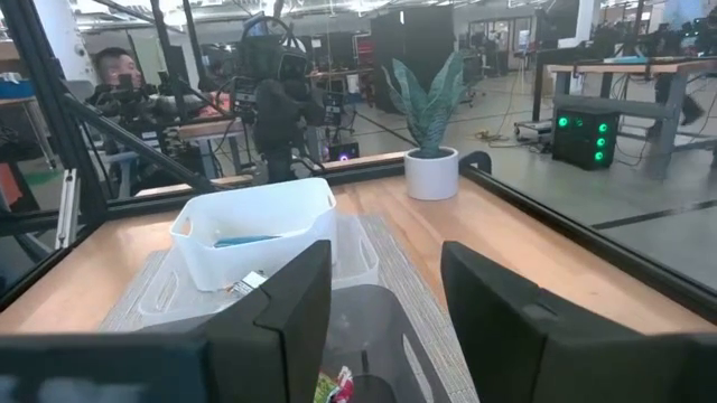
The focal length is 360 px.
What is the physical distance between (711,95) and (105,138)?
3994mm

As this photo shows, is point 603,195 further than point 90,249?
Yes

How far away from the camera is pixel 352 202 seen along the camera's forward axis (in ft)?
2.17

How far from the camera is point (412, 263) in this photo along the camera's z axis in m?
0.45

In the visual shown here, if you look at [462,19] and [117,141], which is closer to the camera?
[117,141]

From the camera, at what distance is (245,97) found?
0.55 meters

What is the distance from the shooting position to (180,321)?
255mm

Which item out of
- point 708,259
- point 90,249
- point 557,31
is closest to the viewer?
point 90,249

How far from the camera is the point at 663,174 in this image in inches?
112.39

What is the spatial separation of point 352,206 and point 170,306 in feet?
1.18

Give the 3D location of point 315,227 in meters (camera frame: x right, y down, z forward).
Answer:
(-0.049, 0.032, 0.423)

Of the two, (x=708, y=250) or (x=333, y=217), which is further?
(x=708, y=250)

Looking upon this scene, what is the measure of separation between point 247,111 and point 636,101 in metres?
3.42

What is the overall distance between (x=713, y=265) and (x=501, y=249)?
2.03 meters

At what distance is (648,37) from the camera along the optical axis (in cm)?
272.1

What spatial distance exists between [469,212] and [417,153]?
0.15 meters

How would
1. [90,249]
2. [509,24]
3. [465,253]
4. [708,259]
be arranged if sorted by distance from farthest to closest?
1. [509,24]
2. [708,259]
3. [90,249]
4. [465,253]

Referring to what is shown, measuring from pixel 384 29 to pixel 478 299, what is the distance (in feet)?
14.57

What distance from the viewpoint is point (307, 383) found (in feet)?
0.26

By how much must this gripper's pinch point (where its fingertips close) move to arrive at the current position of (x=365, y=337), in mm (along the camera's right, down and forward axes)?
(-4, 90, 176)

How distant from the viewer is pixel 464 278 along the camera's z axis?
0.09 m

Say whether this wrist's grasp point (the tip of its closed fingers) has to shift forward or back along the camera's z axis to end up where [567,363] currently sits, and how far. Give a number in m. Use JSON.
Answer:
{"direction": "back", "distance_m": 0.055}

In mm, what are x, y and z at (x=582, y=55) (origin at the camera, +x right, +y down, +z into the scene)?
(2055, -1324, 3284)

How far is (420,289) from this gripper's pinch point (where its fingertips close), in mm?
306

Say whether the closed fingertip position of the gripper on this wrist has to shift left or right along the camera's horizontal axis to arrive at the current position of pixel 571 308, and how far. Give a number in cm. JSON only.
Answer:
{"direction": "right", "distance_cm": 2.9}

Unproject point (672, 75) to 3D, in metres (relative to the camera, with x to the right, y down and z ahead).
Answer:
(2.296, -0.906, 2.612)

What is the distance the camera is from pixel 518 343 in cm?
6.8
